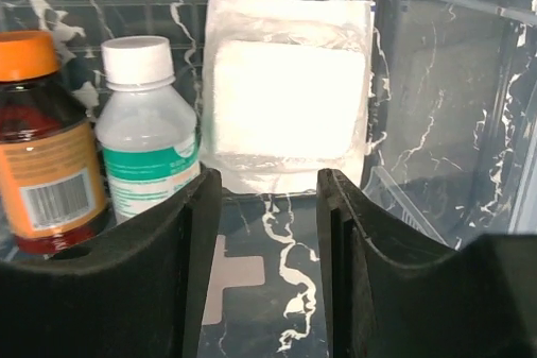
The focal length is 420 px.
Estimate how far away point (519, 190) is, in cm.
13.4
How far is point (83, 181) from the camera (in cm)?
19.3
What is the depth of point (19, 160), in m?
0.17
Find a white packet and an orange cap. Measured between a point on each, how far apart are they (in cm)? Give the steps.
White packet: at (287, 62), depth ≈ 20.6 cm
Orange cap: at (11, 55), depth ≈ 16.7 cm
Offset across the image ≈ 11.1 cm
Depth offset = 20.6 - 16.7 = 3.9 cm
Total distance = √(offset across the image² + depth offset²) = √(11.1² + 3.9²) = 11.8 cm
